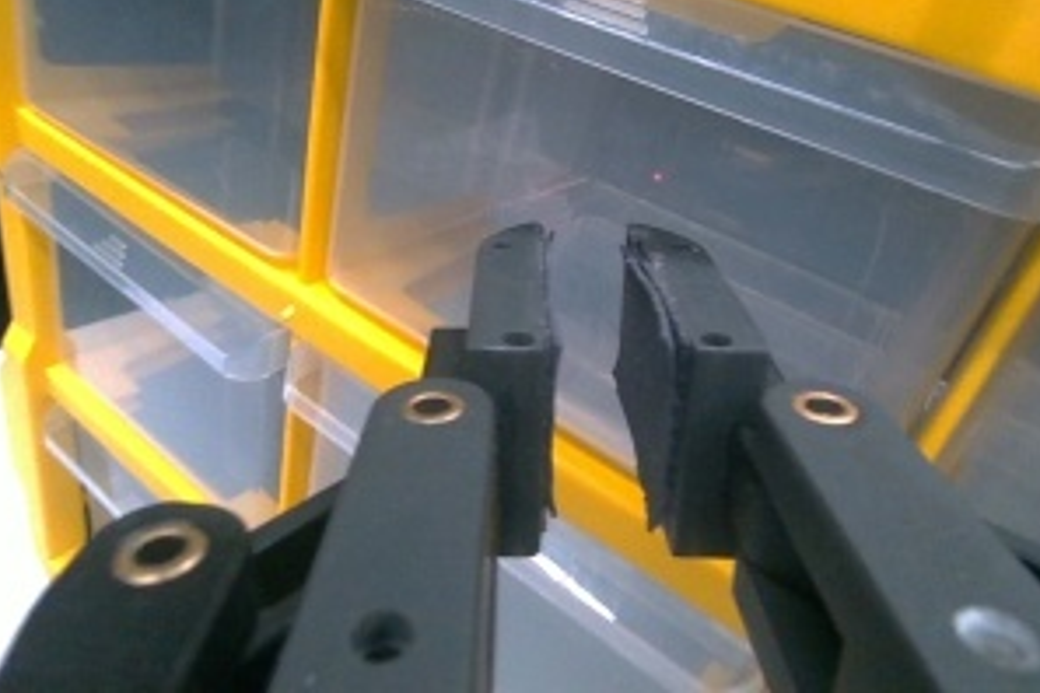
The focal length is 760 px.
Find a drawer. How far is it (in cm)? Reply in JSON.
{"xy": [583, 99], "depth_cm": 10.8}
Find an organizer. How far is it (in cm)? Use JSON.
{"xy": [600, 631], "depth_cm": 13.7}
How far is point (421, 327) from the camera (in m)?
0.159
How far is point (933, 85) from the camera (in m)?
0.091
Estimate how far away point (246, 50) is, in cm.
16.4
